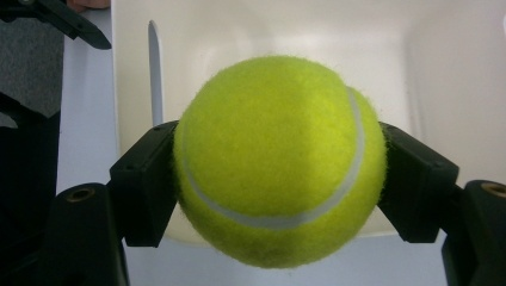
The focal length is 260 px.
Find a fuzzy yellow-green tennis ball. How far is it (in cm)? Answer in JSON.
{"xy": [279, 151], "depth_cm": 6.8}
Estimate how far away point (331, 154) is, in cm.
6.9
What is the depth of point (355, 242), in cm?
25.4
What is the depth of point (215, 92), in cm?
7.7
